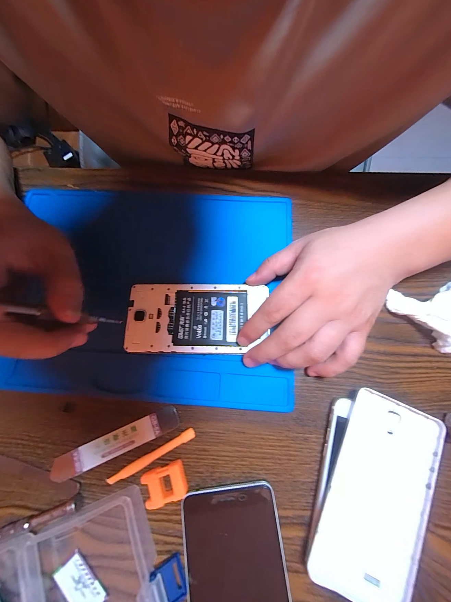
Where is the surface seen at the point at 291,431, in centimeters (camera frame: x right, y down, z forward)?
(6.0, 11.9, 19.7)

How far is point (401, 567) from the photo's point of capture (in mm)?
161

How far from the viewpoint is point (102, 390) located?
20.9 cm

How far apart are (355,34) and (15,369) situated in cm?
39.0

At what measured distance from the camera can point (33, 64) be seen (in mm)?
200

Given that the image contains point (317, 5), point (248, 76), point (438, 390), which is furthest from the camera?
point (438, 390)

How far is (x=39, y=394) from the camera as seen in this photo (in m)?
0.210

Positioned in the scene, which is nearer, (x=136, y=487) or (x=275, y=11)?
(x=275, y=11)

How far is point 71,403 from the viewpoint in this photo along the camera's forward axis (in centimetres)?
20.6

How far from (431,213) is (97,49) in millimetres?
317

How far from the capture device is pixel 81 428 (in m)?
0.201

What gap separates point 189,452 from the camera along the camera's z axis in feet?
0.640

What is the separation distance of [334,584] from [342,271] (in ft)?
0.793

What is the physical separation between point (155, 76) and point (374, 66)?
0.174m

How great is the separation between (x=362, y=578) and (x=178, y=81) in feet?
1.405

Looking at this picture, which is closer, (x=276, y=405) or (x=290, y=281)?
(x=290, y=281)

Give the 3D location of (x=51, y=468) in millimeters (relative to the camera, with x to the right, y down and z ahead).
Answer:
(-157, 150, 194)

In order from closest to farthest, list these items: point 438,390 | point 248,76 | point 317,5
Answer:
point 317,5, point 248,76, point 438,390

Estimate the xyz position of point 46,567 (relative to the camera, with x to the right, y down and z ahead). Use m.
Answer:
(-0.146, 0.217, 0.176)

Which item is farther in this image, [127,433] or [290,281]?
[127,433]

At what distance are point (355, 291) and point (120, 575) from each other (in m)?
0.296

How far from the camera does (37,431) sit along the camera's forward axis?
20.1 centimetres

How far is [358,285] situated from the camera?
0.559 feet
